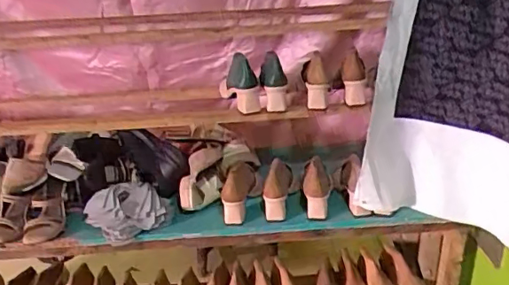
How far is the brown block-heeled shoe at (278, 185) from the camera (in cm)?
130.5
